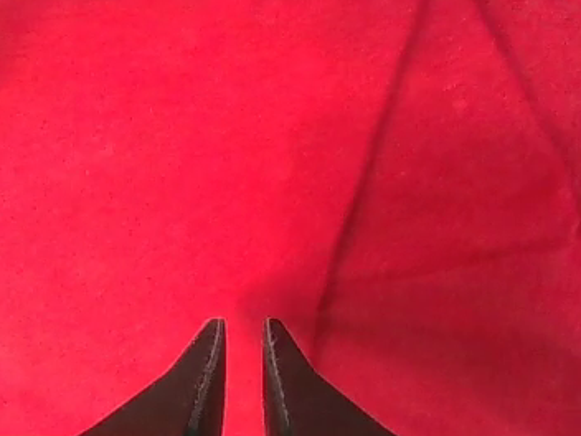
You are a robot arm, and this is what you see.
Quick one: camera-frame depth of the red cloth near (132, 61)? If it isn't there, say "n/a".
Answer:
14.8 centimetres
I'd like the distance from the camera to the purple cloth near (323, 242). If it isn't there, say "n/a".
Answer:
n/a
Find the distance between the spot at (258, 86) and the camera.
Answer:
14.2 centimetres
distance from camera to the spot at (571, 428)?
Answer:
15.1 centimetres
